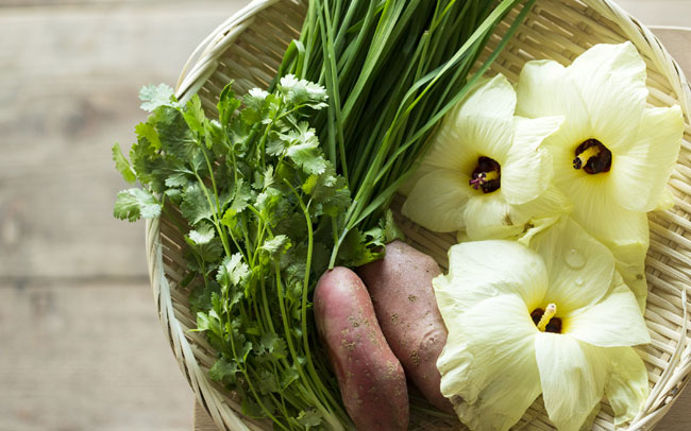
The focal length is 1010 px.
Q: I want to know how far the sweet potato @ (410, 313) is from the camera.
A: 59.6 cm.
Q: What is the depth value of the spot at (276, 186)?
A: 57.2 cm.
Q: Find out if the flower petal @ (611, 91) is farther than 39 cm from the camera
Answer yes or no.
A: Yes.
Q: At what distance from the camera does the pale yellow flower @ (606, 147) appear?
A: 60.1 cm.
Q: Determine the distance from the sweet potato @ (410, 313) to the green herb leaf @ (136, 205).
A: 17.1 cm.
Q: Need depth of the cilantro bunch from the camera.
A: 57.2 cm.
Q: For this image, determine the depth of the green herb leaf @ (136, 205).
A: 58.0 cm.
